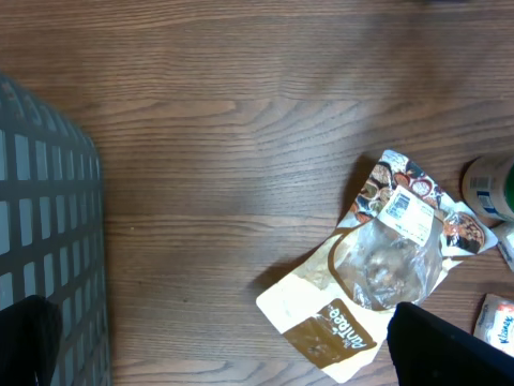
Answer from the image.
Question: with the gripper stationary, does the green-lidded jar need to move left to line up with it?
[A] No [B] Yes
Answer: B

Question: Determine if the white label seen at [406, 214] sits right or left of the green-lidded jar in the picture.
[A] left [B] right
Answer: A

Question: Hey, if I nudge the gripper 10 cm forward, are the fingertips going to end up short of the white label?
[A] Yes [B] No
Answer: A

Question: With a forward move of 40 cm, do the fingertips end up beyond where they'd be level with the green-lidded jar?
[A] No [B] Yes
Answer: B

